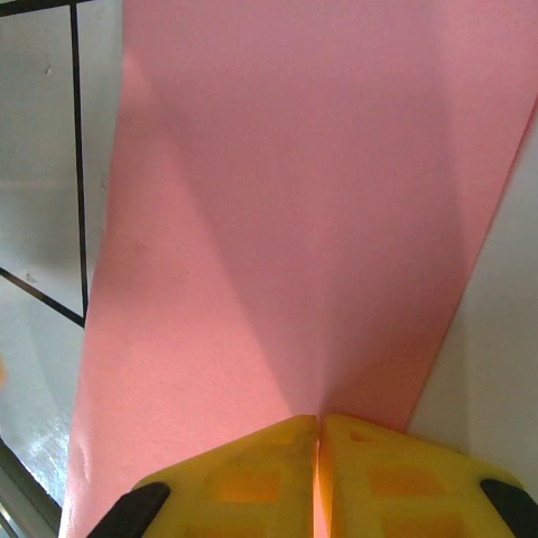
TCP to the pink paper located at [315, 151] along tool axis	0.017 m
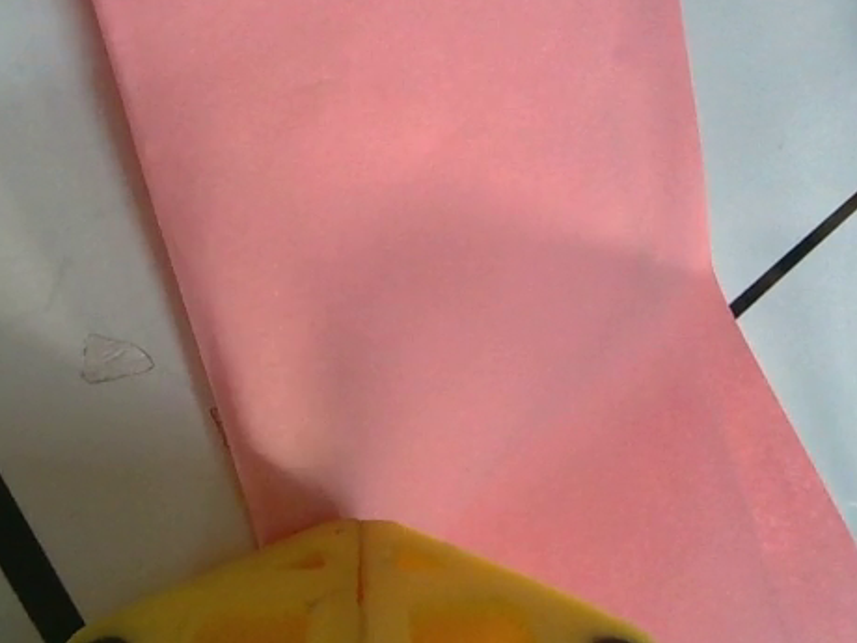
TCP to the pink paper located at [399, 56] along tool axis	0.020 m
